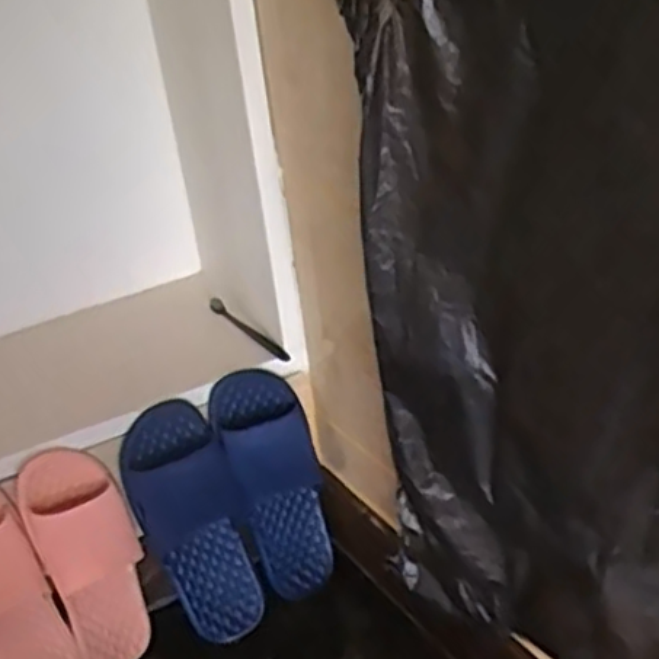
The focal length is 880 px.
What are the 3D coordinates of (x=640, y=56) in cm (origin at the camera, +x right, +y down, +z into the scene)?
(15.1, -13.3, 43.4)

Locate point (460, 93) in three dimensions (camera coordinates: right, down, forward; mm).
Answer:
(81, -146, 554)

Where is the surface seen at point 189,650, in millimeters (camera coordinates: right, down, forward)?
(-155, 358, 960)

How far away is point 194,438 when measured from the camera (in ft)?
3.10

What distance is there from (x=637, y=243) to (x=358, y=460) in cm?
58.9

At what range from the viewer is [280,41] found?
0.81 m

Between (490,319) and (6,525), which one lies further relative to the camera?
(6,525)

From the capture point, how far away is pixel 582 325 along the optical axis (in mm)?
527

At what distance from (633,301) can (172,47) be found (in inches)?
25.51

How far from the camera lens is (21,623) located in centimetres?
90.1

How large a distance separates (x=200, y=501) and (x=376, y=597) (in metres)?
0.24

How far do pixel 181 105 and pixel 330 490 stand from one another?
47.6 cm

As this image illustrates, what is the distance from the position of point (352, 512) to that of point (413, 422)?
329 mm

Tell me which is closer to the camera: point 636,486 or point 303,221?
point 636,486

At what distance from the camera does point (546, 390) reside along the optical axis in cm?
57.3

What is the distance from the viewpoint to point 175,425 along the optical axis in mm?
946

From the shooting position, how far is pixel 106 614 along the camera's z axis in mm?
939

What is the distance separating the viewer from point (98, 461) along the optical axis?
36.72 inches

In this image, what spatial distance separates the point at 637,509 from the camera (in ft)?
1.67

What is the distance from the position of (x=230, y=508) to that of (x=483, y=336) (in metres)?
0.43

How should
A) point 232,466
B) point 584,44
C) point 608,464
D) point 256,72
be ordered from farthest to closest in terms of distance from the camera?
point 232,466 > point 256,72 > point 608,464 > point 584,44

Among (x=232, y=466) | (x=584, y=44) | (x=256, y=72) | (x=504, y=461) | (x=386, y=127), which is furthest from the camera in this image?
(x=232, y=466)

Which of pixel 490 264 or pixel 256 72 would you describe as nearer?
pixel 490 264
